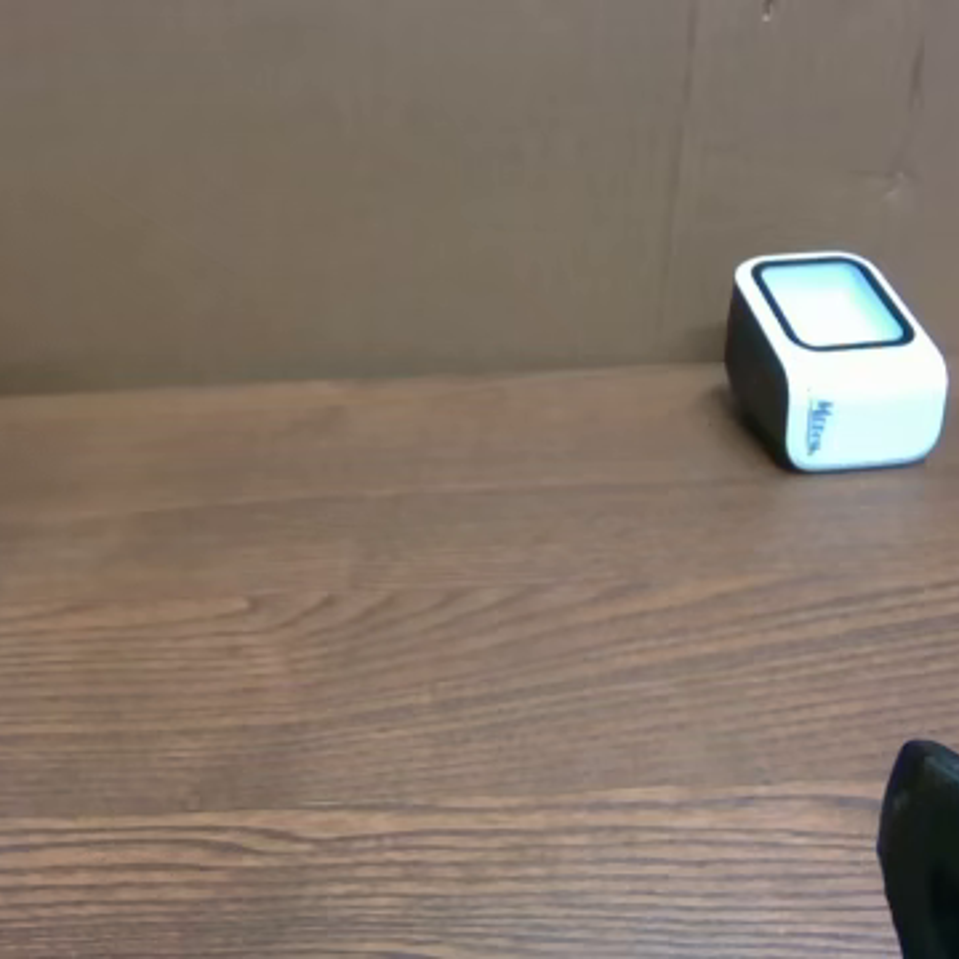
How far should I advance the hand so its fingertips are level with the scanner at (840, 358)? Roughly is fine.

375 millimetres along the approach axis.

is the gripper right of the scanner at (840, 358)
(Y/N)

N

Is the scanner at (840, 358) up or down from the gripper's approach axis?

Go down.

